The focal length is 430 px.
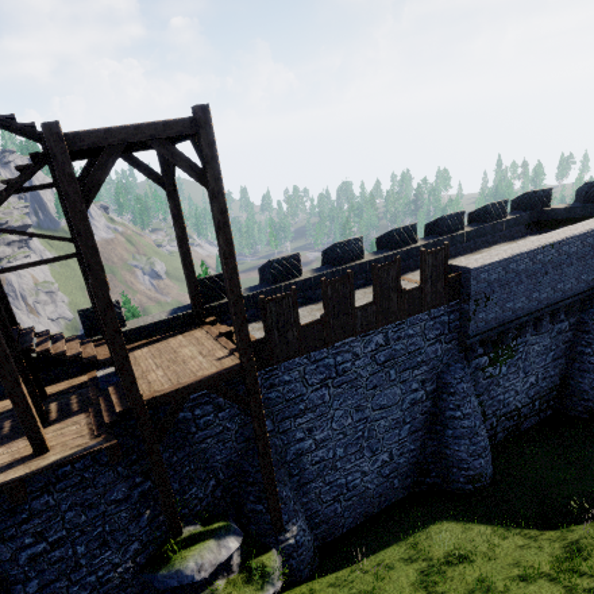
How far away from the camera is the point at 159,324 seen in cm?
1448

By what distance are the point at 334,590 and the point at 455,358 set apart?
9465 mm

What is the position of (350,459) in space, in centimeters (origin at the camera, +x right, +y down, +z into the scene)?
(194, 605, 1549)

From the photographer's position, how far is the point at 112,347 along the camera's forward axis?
9267 mm

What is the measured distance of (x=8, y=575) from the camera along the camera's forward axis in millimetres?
8814

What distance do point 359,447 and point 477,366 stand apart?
6.07 m

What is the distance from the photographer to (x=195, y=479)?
39.3 feet

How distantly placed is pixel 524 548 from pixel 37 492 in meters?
14.9

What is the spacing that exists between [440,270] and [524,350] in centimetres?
680

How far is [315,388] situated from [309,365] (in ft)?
2.91

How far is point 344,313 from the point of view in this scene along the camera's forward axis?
13.9 metres

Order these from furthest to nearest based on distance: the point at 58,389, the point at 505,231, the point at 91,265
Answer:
1. the point at 505,231
2. the point at 58,389
3. the point at 91,265

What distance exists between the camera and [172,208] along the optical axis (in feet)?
43.3

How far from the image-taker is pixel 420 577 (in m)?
13.1

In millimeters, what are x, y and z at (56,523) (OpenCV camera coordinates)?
(-5758, 5400, 9303)

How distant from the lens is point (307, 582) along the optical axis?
13121mm

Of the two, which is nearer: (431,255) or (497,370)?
(431,255)

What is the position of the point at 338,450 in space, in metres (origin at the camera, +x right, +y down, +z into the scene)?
(1.45, 5.55, 15.08)

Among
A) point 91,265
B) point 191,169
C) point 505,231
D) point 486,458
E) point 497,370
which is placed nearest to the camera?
point 91,265

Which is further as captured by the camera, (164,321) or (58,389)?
(164,321)

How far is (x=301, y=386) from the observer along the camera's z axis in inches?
538

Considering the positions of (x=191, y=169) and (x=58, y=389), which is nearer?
(x=191, y=169)

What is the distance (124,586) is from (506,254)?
16.3 meters
